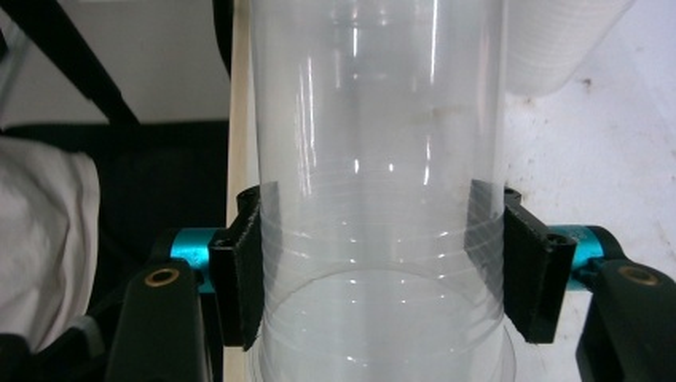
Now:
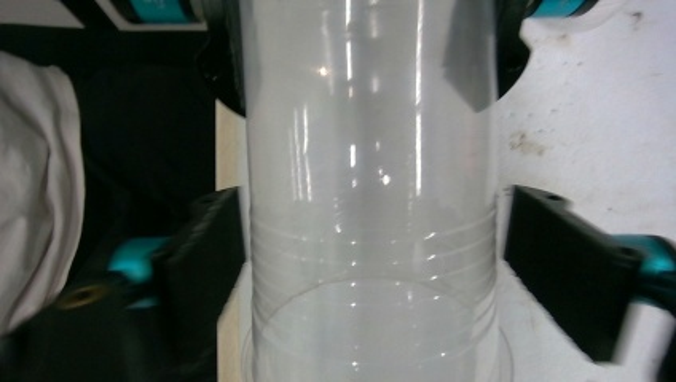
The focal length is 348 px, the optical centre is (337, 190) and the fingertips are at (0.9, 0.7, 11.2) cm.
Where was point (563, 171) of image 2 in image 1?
[548, 213]
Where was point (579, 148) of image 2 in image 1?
[559, 192]
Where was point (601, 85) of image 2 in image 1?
[568, 138]
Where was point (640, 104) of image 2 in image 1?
[605, 152]
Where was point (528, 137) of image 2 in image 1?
[511, 185]
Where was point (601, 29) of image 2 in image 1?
[559, 93]
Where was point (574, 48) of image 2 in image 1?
[539, 109]
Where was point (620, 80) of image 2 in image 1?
[584, 133]
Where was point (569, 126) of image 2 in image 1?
[547, 173]
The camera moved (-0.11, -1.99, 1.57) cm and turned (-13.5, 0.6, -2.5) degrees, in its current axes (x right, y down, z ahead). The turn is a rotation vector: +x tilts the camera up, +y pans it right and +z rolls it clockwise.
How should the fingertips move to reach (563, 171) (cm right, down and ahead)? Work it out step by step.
Match in image 1: (548, 213)
Lens distortion: small
Without the rotation = (548, 213) rotated by (13.5, -0.6, 2.5) degrees = (546, 140)
Parallax in y = 140 - 171 = -31 px
Pixels from centre = 140 - 190 = -50 px
Depth = (focal length · move down - pixels from centre · move ahead) / parallax = (348 · (-1.99) - (-50) · 1.57) / (-31) = (-692.52 - (-78.5)) / (-31) = -614.02 / (-31) = 19.8 cm
Right of the camera = (x - centre x) · depth / focal length = (563 - 337) · 19.8 / 348 = 12.9 cm
Down from the camera = (y - centre y) · depth / focal length = (171 - 190) · 19.8 / 348 = -1.1 cm
Offset = (right, down, depth) - fingertips = (12.9, -1.1, 19.8) - (0.9, 0.7, 11.2) = (12.0, -1.8, 8.6) cm
If I closed now, would that point be between the fingertips? no
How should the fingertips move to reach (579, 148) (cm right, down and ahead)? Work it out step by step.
Match in image 1: (559, 192)
Lens distortion: small
Without the rotation = (559, 192) rotated by (13.5, -0.6, 2.5) degrees = (561, 119)
Parallax in y = 119 - 148 = -29 px
Pixels from centre = 119 - 190 = -71 px
Depth = (focal length · move down - pixels from centre · move ahead) / parallax = (348 · (-1.99) - (-71) · 1.57) / (-29) = (-692.52 - (-111.47)) / (-29) = -581.05 / (-29) = 20.0 cm
Right of the camera = (x - centre x) · depth / focal length = (579 - 337) · 20.0 / 348 = 13.9 cm
Down from the camera = (y - centre y) · depth / focal length = (148 - 190) · 20.0 / 348 = -2.4 cm
Offset = (right, down, depth) - fingertips = (13.9, -2.4, 20.0) - (0.9, 0.7, 11.2) = (13.0, -3.1, 8.8) cm
If I closed now, would that point be between the fingertips? no
